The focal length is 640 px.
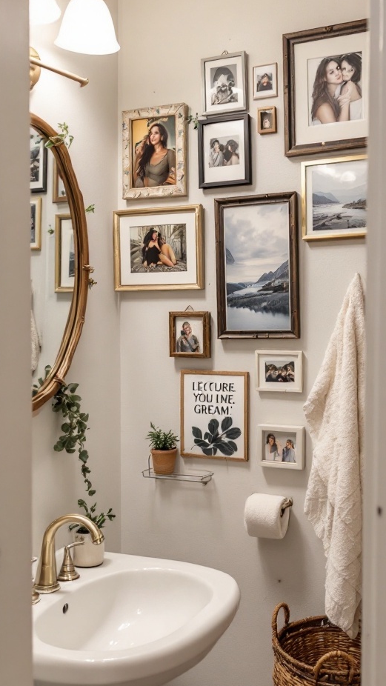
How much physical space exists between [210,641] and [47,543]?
1.44 feet

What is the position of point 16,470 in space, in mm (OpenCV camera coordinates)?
(-210, 152, 758)

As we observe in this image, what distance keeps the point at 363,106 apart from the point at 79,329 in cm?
96

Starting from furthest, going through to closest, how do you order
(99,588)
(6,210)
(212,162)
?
(212,162), (99,588), (6,210)

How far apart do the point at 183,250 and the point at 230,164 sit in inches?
11.1

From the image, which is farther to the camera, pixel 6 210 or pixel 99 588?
pixel 99 588

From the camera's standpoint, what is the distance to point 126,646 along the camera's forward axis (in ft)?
4.87

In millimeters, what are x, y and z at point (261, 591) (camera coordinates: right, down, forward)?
(199, 725, 1851)

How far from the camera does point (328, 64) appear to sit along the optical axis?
1733 millimetres

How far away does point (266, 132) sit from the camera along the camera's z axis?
5.94 feet

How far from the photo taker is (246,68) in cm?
184

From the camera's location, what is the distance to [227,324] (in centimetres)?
188

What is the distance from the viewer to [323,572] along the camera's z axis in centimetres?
177

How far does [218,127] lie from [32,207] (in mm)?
619

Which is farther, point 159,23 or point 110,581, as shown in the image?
point 159,23

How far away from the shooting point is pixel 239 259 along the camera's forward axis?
6.07 ft

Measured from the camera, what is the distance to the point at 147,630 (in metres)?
1.54

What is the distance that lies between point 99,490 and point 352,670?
858 millimetres

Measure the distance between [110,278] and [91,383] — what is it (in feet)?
1.12

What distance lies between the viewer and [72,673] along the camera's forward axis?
114cm

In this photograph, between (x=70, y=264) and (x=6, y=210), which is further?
(x=70, y=264)

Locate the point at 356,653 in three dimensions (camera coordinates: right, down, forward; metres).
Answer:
(0.42, 0.79, 1.61)

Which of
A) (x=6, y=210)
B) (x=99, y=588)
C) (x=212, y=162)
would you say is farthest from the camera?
(x=212, y=162)
